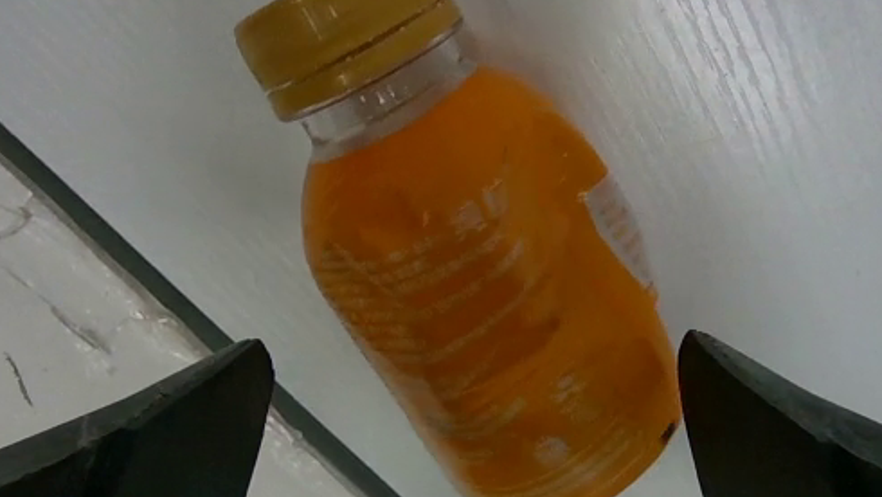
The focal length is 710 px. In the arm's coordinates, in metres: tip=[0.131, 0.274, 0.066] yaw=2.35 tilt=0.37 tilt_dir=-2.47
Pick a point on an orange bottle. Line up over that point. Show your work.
Orange bottle: pixel (472, 245)
Spot straight below the gripper: (473, 347)
Error right in the image ≈ 0.001 m
Error up in the image ≈ 0.028 m
Image right, in the arm's axes = (cos(yaw), sin(yaw)) = (cos(2.35), sin(2.35)) = (-0.703, 0.711)
Image up, in the arm's axes = (-sin(yaw), cos(yaw)) = (-0.711, -0.703)
Move = error right × image right + error up × image up = 0.001 × (-0.703, 0.711) + 0.028 × (-0.711, -0.703) = (-0.021, -0.019) m
New position = tip + move = (0.131, 0.274) + (-0.021, -0.019) = (0.110, 0.255) m
Length of the move = √((-0.021)² + (-0.019)²) = 0.028 m
Lined up before moving (within 0.02 m)? 0.028 ≥ 0.02, so no
